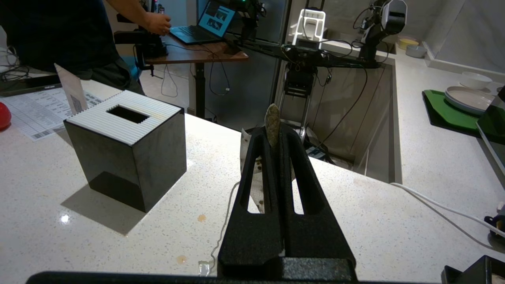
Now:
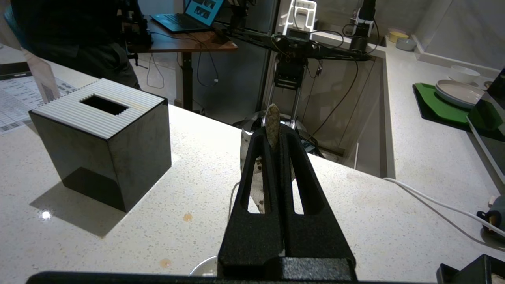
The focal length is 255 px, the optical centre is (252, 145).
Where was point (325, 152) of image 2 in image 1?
[336, 159]
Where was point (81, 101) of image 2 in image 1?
[107, 111]
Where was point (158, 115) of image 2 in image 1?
[176, 124]
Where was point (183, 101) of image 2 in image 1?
[195, 109]
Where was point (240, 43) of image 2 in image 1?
[251, 53]
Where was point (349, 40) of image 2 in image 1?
[358, 48]
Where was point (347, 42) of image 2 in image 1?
[356, 50]
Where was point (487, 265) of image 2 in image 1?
[487, 265]
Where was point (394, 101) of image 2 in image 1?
[403, 108]
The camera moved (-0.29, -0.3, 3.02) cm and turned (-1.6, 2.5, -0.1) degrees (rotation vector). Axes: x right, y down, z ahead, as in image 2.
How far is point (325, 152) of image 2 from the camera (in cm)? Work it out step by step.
Match in image 1: (336, 159)
Lens distortion: small
Corrected for the turn = (336, 159) rotated by (1.6, -2.5, 0.1) degrees = (324, 152)
Shift in x = 324 - 325 = -1 px, too small to triangulate
Estimated depth ≈ 174.8 cm
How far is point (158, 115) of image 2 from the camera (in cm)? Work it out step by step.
Match in image 1: (176, 124)
Lens distortion: small
Corrected for the turn = (176, 124) rotated by (1.6, -2.5, 0.1) degrees = (164, 116)
Shift in x = 164 - 158 = 6 px, too small to triangulate
Estimated depth ≈ 41.8 cm
